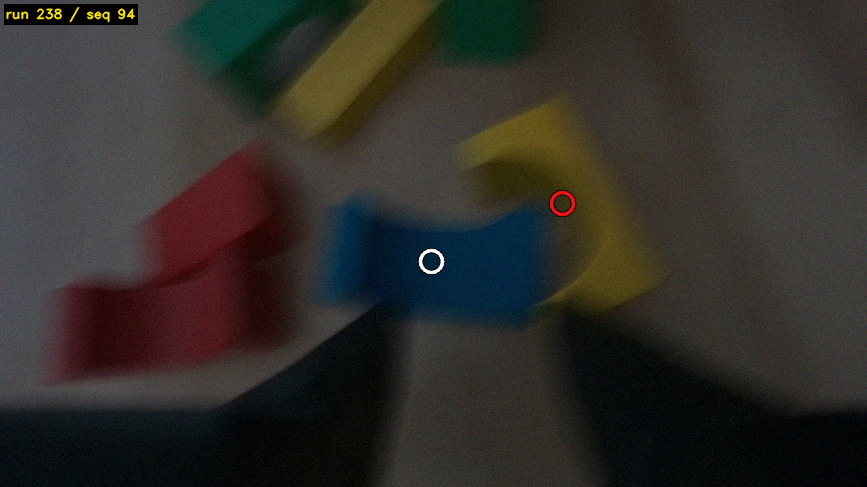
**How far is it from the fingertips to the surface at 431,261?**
Approximately 1.3 in.

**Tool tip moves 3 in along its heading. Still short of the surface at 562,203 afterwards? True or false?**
False.

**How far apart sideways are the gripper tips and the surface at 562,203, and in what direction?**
1.1 in right.

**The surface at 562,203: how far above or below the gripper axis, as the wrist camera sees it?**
0.8 in up.

